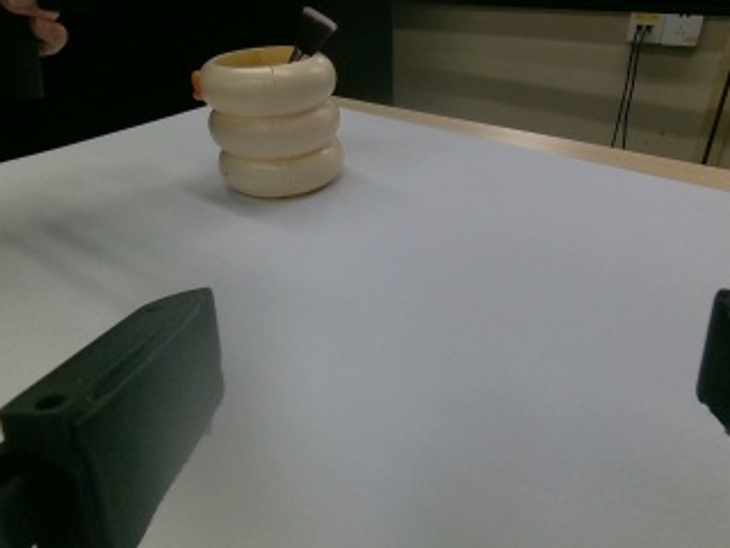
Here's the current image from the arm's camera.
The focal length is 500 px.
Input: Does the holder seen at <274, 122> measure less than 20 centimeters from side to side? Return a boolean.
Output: True
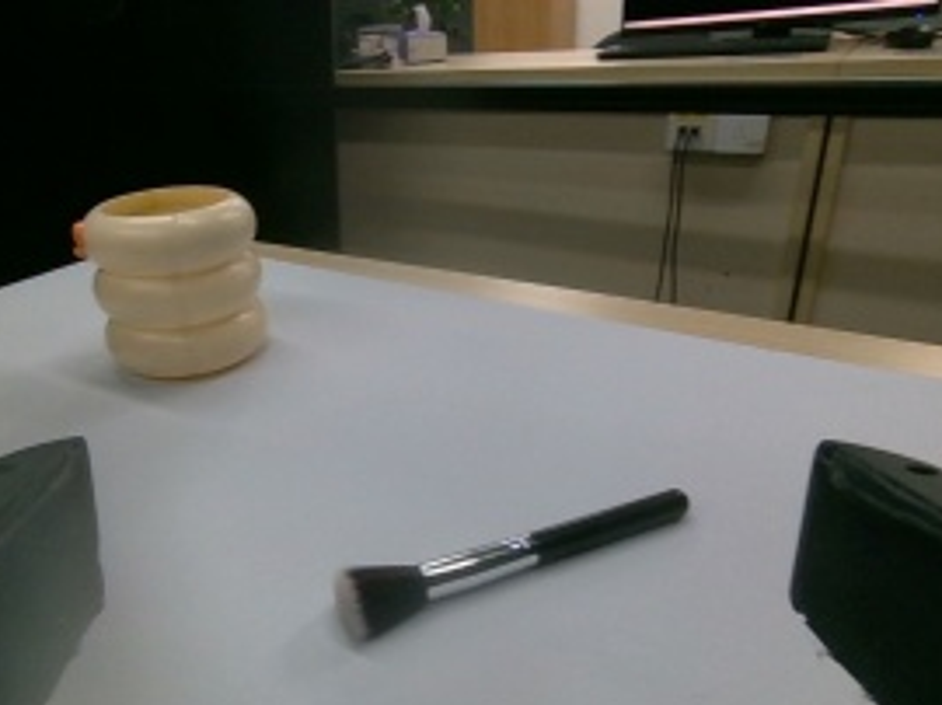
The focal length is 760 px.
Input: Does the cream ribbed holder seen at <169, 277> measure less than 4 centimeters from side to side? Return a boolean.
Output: False
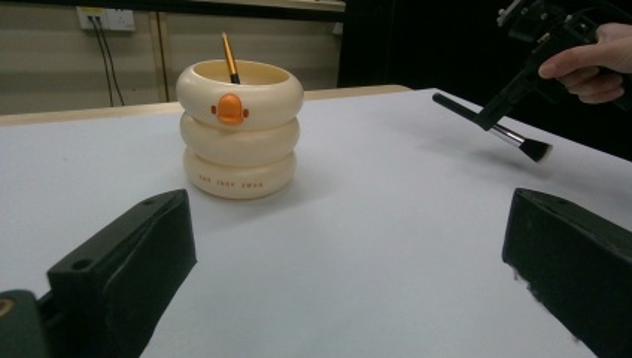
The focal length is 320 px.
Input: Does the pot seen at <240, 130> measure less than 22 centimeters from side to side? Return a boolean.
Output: True
